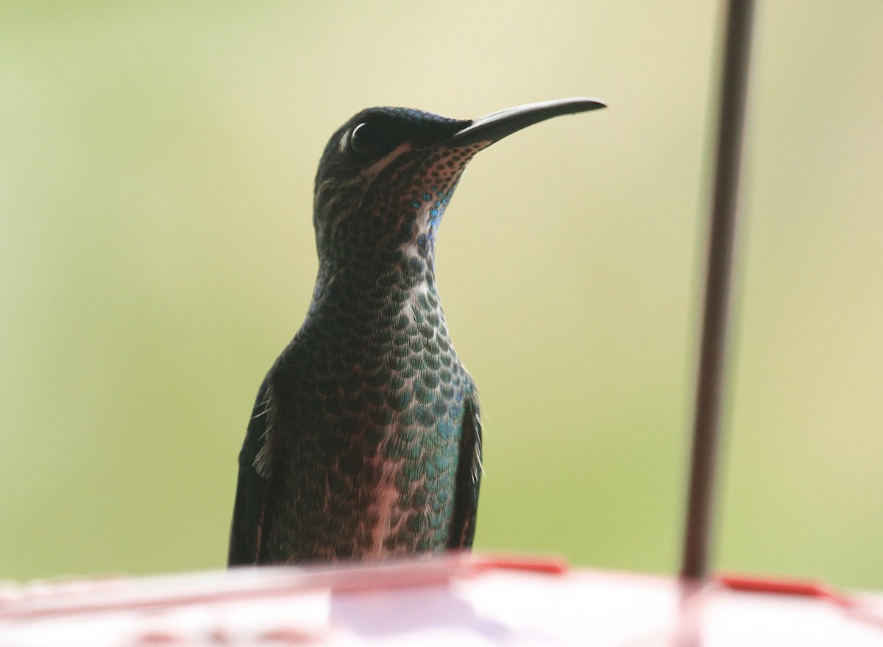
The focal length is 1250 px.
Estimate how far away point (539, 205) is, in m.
0.231
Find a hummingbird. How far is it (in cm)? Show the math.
Location: (374, 360)
Endpoints: (331, 558), (427, 112)
Apparent span = √((427 − 331)² + (558 − 112)²) = 456 px
True span ≈ 6.3 cm
Distance from the camera = focal length × true span / apparent span = 1250 × 6.3 / 456 = 17.3 cm
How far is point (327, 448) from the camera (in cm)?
17.0
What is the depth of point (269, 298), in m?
0.219
